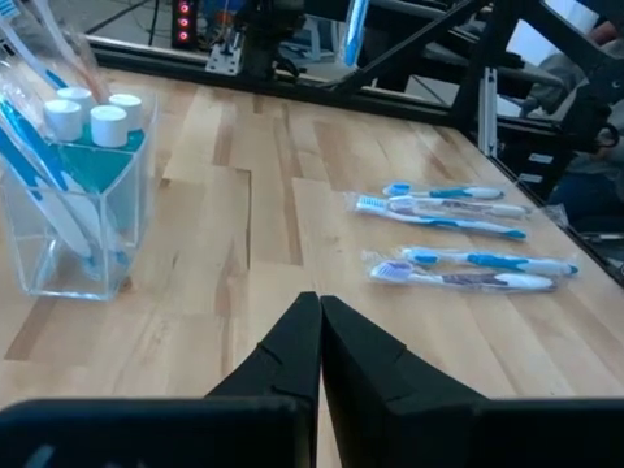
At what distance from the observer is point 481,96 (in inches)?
27.96

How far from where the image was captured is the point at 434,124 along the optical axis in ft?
2.38

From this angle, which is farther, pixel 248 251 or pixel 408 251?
pixel 408 251

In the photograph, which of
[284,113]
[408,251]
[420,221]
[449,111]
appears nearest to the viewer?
[408,251]

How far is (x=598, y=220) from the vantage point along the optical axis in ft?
4.18

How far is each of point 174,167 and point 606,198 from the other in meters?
1.29

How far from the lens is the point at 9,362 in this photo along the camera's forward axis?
20.1 centimetres

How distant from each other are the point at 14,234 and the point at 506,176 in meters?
0.59

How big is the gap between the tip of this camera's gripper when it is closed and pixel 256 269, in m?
0.20

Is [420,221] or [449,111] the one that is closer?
[420,221]

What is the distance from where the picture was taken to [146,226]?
308 mm

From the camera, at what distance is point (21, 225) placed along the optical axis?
0.772 ft

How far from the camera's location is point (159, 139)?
0.46 m

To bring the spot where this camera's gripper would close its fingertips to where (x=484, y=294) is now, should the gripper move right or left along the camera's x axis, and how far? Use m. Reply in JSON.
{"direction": "right", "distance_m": 0.137}

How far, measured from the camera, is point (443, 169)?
1.867 feet

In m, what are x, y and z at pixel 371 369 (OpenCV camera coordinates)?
(0.009, 0.022, 0.068)

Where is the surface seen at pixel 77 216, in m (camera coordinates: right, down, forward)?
(-0.138, -0.010, 0.238)

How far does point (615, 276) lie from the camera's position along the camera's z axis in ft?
1.40

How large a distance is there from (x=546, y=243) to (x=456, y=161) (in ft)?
0.62

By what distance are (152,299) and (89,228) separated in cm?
5.8

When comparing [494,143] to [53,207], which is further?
[494,143]

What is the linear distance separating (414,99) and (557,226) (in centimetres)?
35.6

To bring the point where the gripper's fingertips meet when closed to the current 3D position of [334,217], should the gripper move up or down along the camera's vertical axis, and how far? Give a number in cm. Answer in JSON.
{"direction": "up", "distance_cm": 3.5}

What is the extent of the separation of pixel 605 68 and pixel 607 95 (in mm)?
46

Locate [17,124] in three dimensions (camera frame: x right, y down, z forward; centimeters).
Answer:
(-16.0, -6.0, 21.6)

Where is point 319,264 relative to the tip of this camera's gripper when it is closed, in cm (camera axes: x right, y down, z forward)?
(0.3, 0.3, 21.7)

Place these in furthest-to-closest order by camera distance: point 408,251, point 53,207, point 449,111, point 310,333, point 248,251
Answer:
point 449,111, point 408,251, point 248,251, point 53,207, point 310,333
